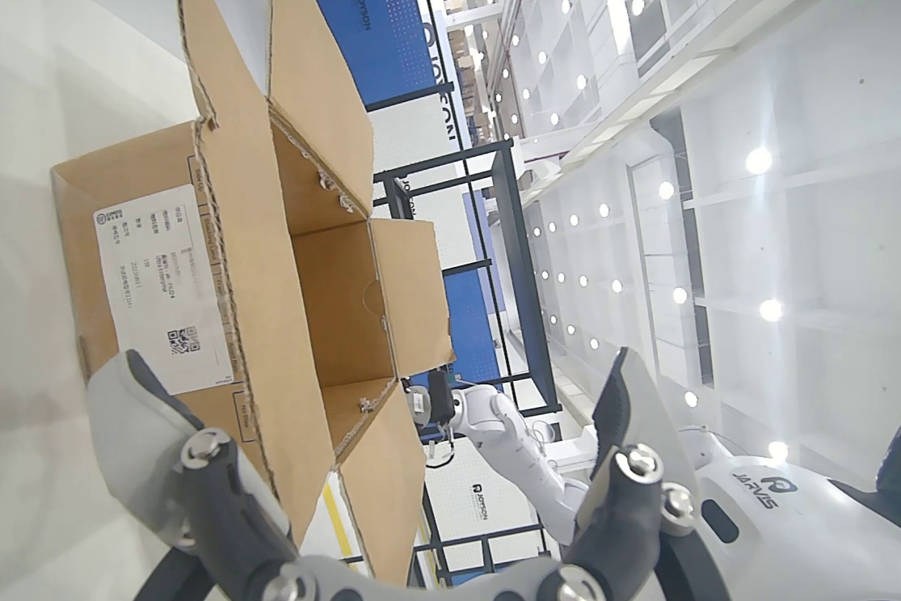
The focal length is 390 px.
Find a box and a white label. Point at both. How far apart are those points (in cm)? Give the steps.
Box: pixel (189, 265), depth ≈ 24.1 cm
White label: pixel (157, 271), depth ≈ 24.2 cm
Difference across the image ≈ 2.3 cm
Depth difference = 24.2 - 24.1 = 0.1 cm
Straight-line distance = √(difference across the image² + depth difference²) = √(2.3² + 0.1²) = 2.3 cm
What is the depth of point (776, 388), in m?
4.175
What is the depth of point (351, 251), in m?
0.545
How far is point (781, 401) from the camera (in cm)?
416.0
